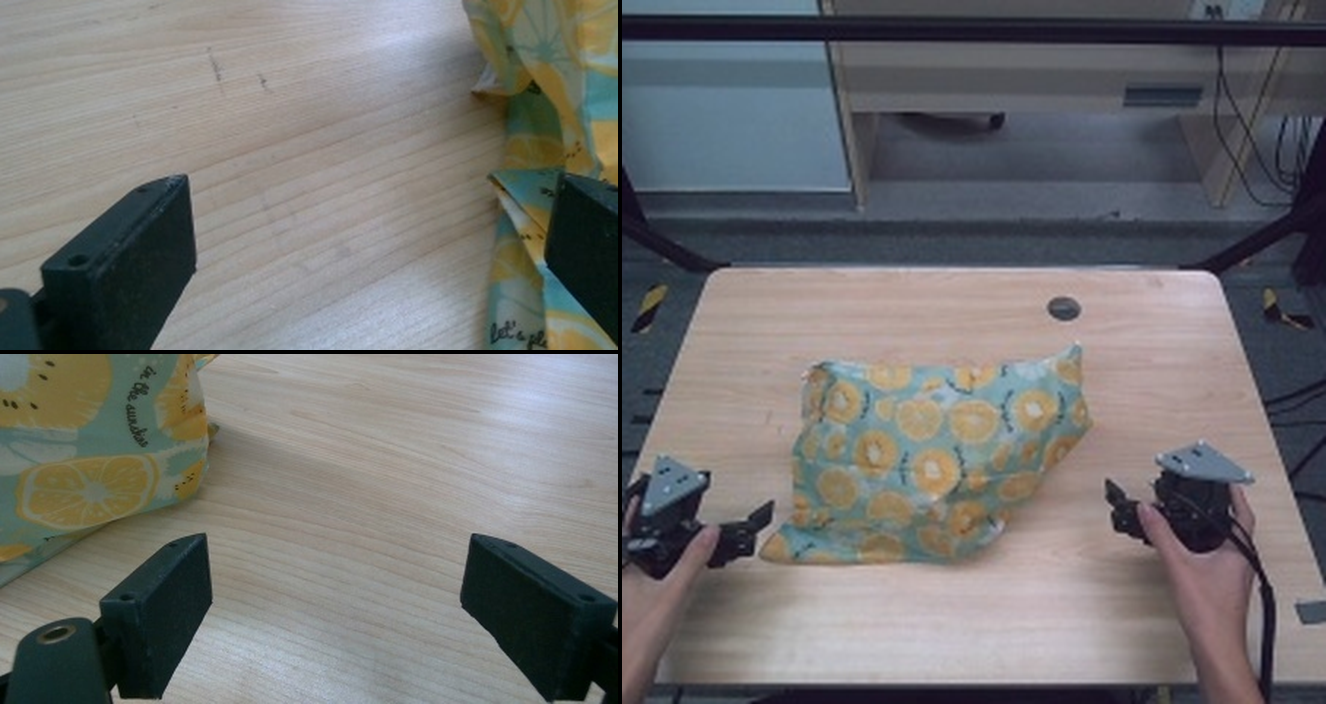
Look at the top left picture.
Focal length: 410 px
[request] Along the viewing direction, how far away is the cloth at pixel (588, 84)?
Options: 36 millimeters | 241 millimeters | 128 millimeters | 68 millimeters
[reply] 128 millimeters
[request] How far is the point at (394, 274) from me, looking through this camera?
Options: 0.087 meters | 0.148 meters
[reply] 0.148 meters
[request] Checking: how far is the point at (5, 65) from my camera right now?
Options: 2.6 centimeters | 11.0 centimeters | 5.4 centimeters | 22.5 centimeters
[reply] 22.5 centimeters
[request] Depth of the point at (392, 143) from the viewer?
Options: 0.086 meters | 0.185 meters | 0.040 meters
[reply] 0.185 meters
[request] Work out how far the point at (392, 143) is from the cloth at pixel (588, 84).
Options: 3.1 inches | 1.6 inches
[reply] 3.1 inches
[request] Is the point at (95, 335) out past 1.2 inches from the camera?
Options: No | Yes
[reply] Yes
